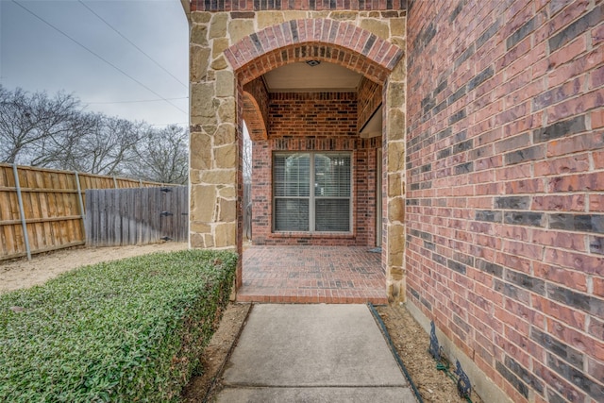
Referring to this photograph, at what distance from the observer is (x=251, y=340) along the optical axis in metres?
2.45

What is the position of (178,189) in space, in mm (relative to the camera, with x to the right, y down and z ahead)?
(-3699, -369, 8172)

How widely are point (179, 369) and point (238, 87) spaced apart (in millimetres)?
3000

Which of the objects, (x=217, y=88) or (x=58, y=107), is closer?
(x=217, y=88)

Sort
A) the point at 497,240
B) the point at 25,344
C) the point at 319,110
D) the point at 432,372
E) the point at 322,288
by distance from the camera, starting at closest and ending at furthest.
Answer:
1. the point at 25,344
2. the point at 497,240
3. the point at 432,372
4. the point at 322,288
5. the point at 319,110

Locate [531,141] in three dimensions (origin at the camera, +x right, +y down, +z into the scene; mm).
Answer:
(1142, -300, 1353)

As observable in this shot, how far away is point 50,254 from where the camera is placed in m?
6.34

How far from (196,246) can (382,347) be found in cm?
225

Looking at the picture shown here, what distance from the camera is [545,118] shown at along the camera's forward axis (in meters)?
1.27

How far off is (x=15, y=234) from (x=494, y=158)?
822cm

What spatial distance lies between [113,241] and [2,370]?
26.6 feet

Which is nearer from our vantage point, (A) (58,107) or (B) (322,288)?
(B) (322,288)

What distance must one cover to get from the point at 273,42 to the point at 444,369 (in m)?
3.56

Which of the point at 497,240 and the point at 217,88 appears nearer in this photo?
the point at 497,240

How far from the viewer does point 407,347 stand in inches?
92.7

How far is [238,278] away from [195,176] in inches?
53.0

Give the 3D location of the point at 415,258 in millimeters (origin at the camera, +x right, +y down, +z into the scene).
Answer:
(1201, 598, 2873)

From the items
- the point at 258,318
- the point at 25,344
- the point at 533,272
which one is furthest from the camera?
the point at 258,318

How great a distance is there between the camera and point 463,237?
6.41ft

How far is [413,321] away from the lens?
279 cm

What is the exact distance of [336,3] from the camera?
3.11m

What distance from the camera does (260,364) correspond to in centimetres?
210

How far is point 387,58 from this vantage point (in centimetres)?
312
